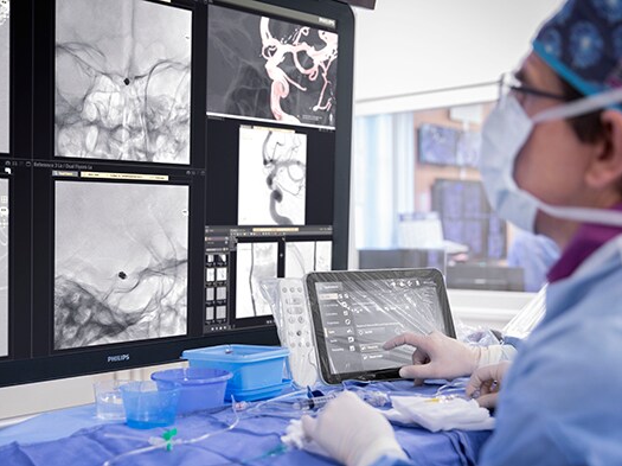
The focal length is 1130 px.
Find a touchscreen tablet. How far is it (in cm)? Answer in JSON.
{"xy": [373, 319], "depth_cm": 202.1}
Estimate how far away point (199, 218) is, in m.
2.140
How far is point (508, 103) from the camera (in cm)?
141.6
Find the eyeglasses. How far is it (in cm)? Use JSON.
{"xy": [524, 89], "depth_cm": 138.9}
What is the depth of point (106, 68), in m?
2.009
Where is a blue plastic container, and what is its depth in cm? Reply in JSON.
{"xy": [244, 368], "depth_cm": 185.0}
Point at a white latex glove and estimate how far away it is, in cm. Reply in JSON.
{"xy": [436, 356], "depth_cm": 193.8}
